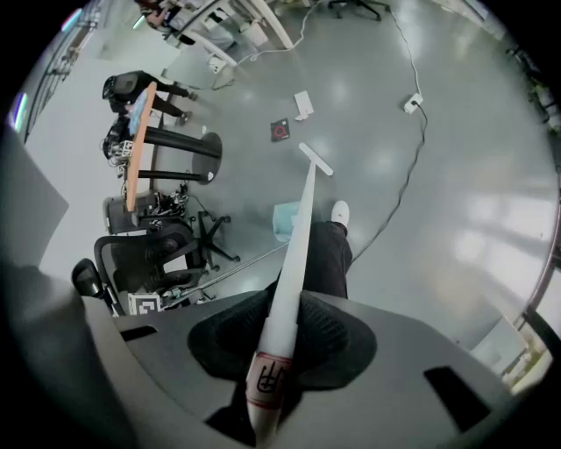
Operator: Which is farther out, the spot at column 214, row 172 or the spot at column 394, row 231?
Robot: the spot at column 214, row 172
Operator: Which one is more in the foreground, the spot at column 184, row 229 or the spot at column 200, row 201?
Robot: the spot at column 184, row 229
Operator: Find which of the spot at column 171, row 135 and the spot at column 211, row 206 lies farther from the camera.
Robot: the spot at column 211, row 206
Operator: Is the spot at column 351, row 188 less than 2000 millimetres away from where the picture was taken? Return a boolean.
Robot: true
